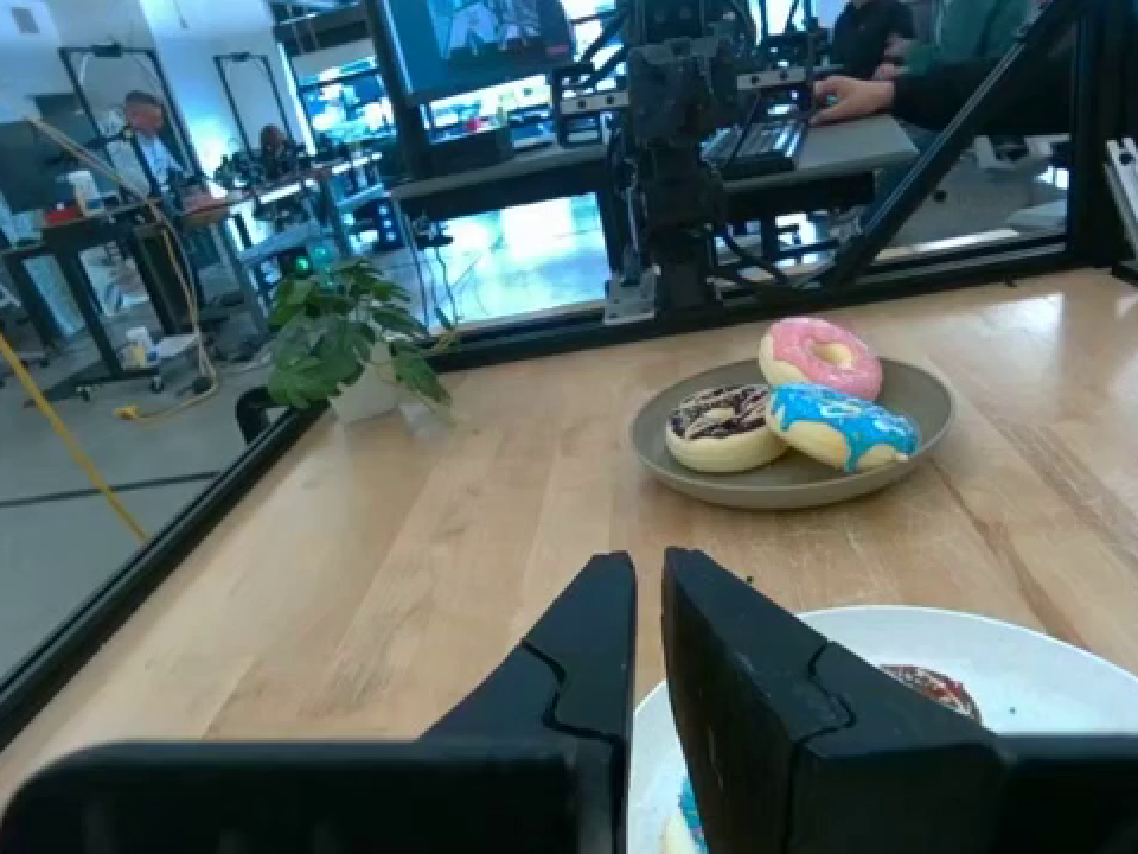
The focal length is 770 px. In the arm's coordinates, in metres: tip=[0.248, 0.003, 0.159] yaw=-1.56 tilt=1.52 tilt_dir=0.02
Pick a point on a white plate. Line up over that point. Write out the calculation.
White plate: at (1037, 665)
Where the gripper would land: below the image
Offset right in the image ~ 0.134 m
Offset up in the image ~ 0.133 m
Image right, in the arm's axes = (cos(yaw), sin(yaw)) = (cos(-1.56), sin(-1.56)) = (0.011, -1.000)
Image up, in the arm's axes = (-sin(yaw), cos(yaw)) = (1.000, 0.011)
Move = offset right * image right + offset up * image up = 0.134 * (0.011, -1.000) + 0.133 * (1.000, 0.011) = (0.134, -0.133) m
Goal = tip + move = (0.248, 0.003) + (0.134, -0.133) = (0.382, -0.130) m
Distance to move = sqrt(0.134**2 + (-0.133)**2) = 0.189 m
Lined up already (within 0.02 m)? 0.189 >= 0.02, so no
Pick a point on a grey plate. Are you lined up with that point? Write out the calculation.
Grey plate: at (918, 440)
Where the gripper would land: below the image
Offset right in the image ~ 0.167 m
Offset up in the image ~ 0.318 m
Image right, in the arm's axes = (cos(yaw), sin(yaw)) = (cos(-1.56), sin(-1.56)) = (0.011, -1.000)
Image up, in the arm's axes = (-sin(yaw), cos(yaw)) = (1.000, 0.011)
Move = offset right * image right + offset up * image up = 0.167 * (0.011, -1.000) + 0.318 * (1.000, 0.011) = (0.320, -0.164) m
Goal = tip + move = (0.248, 0.003) + (0.320, -0.164) = (0.568, -0.161) m
Distance to move = sqrt(0.320**2 + (-0.164)**2) = 0.360 m
Lined up (within 0.02 m)? 0.360 >= 0.02, so no
